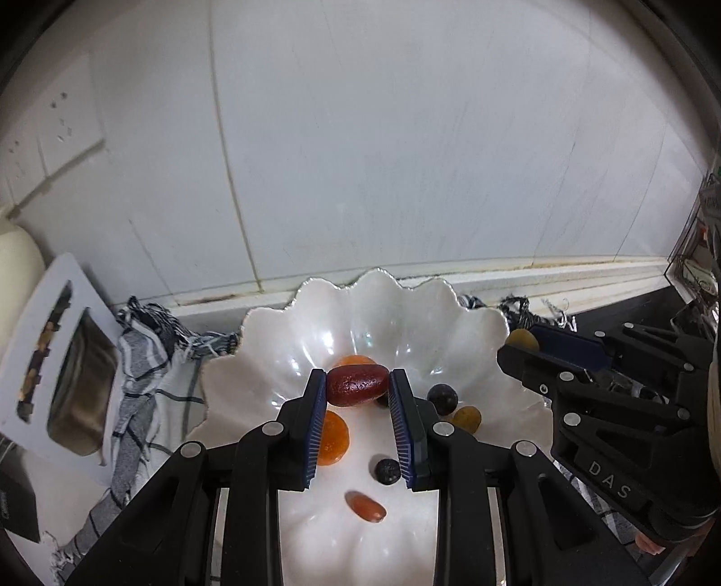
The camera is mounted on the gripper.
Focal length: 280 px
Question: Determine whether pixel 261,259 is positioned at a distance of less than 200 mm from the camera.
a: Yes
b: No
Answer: b

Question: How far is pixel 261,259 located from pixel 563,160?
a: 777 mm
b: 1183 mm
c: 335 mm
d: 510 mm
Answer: c

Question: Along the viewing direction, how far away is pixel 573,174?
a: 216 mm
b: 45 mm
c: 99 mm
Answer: a

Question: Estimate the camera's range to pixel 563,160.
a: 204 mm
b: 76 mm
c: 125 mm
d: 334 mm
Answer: a

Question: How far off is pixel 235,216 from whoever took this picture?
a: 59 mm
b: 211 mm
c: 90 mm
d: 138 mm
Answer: b

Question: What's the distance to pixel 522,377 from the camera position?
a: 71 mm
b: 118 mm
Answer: b

